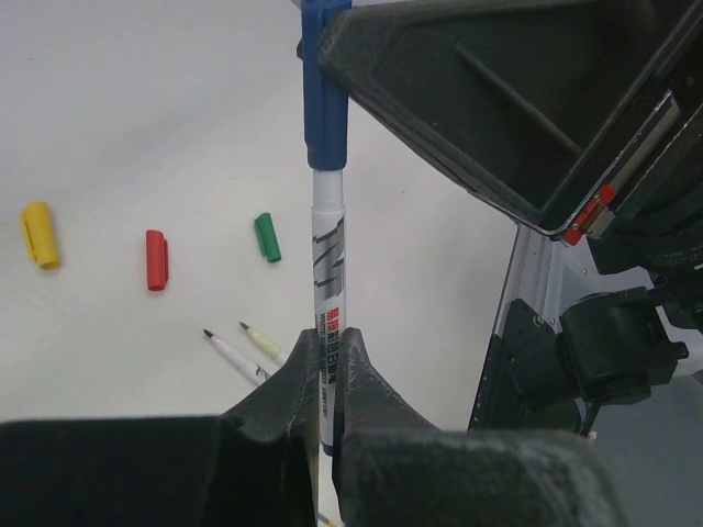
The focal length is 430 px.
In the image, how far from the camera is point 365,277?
39.7 cm

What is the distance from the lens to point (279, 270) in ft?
1.136

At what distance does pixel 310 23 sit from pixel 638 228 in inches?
6.14

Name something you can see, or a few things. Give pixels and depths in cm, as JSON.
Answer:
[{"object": "silver-grey pen", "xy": [327, 275], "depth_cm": 12.8}, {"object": "blue cap", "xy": [325, 99], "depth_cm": 10.3}]

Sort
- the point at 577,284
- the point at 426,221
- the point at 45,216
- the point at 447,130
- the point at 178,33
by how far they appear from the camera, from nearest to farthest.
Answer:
the point at 447,130 → the point at 45,216 → the point at 178,33 → the point at 426,221 → the point at 577,284

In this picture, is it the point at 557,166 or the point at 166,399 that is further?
the point at 166,399

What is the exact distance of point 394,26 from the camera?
0.324 ft

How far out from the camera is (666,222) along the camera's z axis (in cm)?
16.9

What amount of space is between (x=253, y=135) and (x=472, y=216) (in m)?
0.301

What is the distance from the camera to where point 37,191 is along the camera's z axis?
0.268m

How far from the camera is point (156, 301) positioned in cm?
27.9

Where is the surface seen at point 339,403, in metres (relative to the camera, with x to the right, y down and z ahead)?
(-0.004, 0.028, 0.088)

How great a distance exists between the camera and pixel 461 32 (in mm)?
106

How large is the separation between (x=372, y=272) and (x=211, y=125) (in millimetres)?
196

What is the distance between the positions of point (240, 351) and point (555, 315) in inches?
16.69

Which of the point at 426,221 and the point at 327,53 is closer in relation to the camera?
the point at 327,53

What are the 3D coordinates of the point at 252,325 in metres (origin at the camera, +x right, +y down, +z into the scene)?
(-0.076, 0.042, 0.310)

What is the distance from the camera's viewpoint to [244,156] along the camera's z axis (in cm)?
38.0
